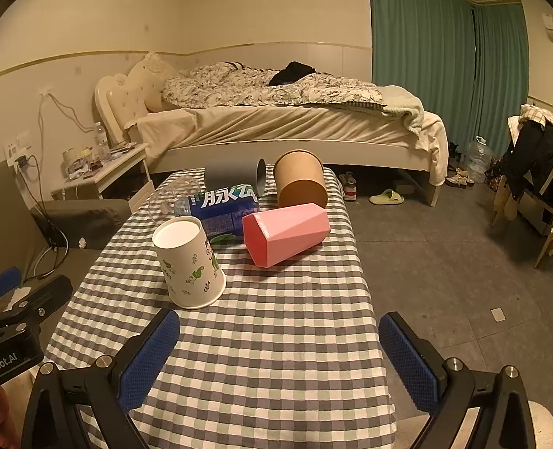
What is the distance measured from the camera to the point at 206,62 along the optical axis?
2.223 m

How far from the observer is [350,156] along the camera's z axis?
126.1 cm

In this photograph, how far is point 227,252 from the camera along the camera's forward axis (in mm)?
315

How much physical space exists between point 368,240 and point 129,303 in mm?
1093

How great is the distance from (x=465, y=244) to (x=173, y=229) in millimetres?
1468

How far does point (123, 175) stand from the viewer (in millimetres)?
1259

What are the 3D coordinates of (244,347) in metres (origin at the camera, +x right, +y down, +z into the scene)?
(-0.030, 0.115, 0.203)

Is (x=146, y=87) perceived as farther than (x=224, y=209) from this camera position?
Yes

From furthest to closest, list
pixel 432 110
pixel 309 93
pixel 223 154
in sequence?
pixel 432 110 → pixel 223 154 → pixel 309 93

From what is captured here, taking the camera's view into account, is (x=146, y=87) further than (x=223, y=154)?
Yes

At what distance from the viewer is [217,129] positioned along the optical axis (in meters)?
1.230

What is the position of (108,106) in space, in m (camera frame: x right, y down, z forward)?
(-1.031, -0.749, 1.073)

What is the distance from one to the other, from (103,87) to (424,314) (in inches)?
80.63

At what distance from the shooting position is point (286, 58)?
86.79 inches

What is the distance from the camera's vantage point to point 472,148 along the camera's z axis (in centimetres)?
178.7

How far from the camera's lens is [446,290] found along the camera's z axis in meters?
0.830

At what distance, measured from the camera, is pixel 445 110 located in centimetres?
230.6

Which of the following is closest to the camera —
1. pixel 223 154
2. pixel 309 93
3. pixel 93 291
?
pixel 93 291

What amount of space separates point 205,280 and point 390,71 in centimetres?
307.3

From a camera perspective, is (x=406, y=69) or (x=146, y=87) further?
(x=406, y=69)

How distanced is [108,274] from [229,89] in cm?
153.6

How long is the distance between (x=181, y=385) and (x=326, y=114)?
1284mm

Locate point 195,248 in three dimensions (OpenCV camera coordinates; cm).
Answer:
(-7.7, 2.3, 21.9)
